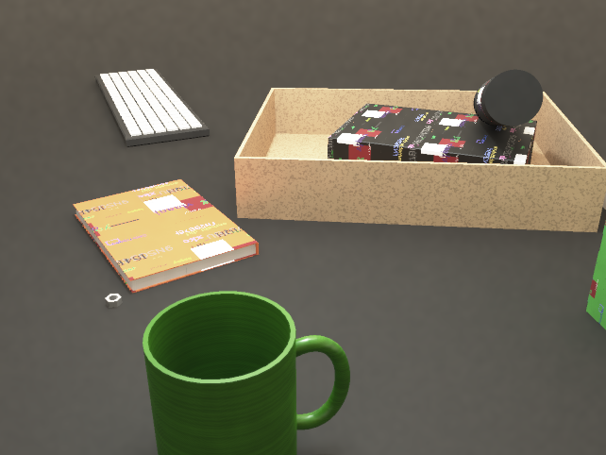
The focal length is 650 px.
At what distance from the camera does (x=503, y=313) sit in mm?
585

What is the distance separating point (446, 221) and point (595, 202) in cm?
15.5

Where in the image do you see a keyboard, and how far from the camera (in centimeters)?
(148,108), 110.0 centimeters

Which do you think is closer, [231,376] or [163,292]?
[231,376]

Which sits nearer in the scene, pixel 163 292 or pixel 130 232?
pixel 163 292

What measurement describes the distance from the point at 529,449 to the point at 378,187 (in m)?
0.346

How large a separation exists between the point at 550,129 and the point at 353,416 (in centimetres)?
58.8

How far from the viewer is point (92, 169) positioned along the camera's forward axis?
89.6 cm

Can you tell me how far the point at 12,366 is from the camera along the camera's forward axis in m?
0.518

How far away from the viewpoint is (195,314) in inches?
16.61

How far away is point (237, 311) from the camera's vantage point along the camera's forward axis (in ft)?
1.400

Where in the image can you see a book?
(162, 234)

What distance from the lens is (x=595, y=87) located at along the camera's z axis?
125.2 cm

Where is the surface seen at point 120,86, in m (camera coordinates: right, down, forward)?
(-0.351, -0.271, 1.231)

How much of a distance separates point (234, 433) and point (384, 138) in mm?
517

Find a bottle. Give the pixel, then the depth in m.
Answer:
(509, 98), 0.707 m

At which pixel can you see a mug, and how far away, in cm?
[233,413], 35.5 cm

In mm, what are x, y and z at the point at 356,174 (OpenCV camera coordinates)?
(59, -59, 719)

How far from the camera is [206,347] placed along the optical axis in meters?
0.437

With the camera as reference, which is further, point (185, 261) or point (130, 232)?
point (130, 232)

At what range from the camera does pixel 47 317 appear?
579 mm
